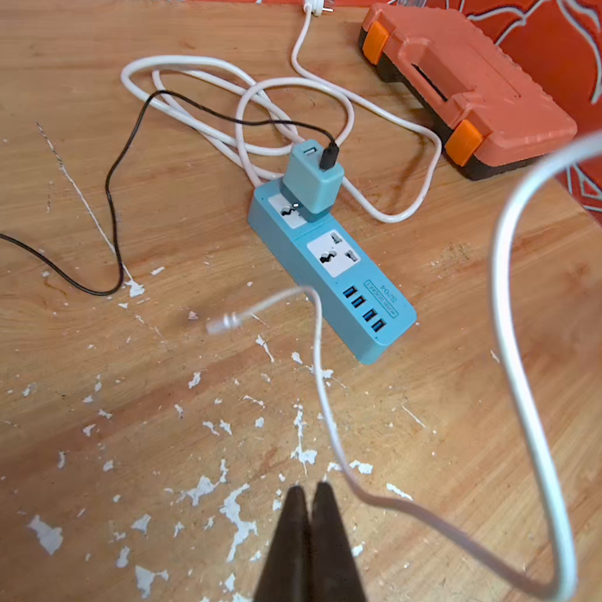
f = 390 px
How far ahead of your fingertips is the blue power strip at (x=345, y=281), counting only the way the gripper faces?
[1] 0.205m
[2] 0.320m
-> [1] 0.205m
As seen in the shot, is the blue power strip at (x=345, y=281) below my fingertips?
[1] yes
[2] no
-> [2] no
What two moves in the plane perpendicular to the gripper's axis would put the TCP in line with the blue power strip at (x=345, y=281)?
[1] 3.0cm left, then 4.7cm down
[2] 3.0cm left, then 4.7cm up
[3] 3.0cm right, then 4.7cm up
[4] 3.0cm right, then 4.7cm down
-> [4] 3.0cm right, then 4.7cm down
